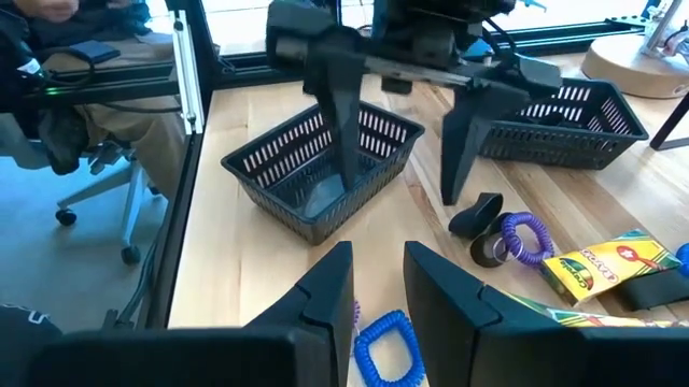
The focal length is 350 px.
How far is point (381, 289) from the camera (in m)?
0.269
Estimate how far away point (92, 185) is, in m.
1.384
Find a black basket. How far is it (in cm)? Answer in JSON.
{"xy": [582, 144], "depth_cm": 33.3}
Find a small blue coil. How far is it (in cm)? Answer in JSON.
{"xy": [393, 321], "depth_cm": 24.2}
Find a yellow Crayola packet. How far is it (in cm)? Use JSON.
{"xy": [585, 272], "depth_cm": 25.5}
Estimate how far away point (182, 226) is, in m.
0.318
